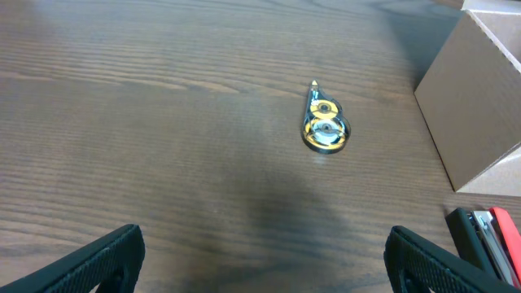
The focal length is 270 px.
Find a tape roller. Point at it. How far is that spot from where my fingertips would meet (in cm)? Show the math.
Where the fingertips would meet: at (260, 240), depth ≈ 9.5 cm
Tape roller: at (326, 129), depth ≈ 25.8 cm
Ahead = object depth − fingertip depth = 25.8 − 9.5 = 16.3 cm
Right of the fingertips ≈ 6.3 cm
Down from the fingertips ≈ -5.1 cm
Total distance = √(ahead² + right² + down²) = √(16.3² + 6.3² + (-5.1)²) = 18.2 cm
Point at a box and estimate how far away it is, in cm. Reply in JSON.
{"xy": [467, 93], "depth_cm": 22.8}
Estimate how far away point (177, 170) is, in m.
0.239
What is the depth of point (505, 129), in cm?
19.0
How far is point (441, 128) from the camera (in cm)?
26.0
